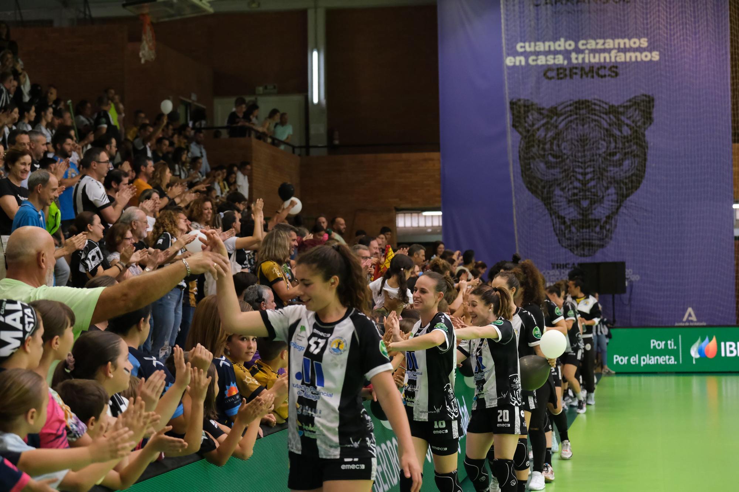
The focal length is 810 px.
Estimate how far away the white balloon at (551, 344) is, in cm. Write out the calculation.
Edges: (553, 329), (553, 358)
True span ≈ 25.9 cm
Span in pixels = 358 - 329 = 29 px
Distance from the camera = focal length * true span / span in pixels = 810 * 25.9 / 29 = 723.4 cm
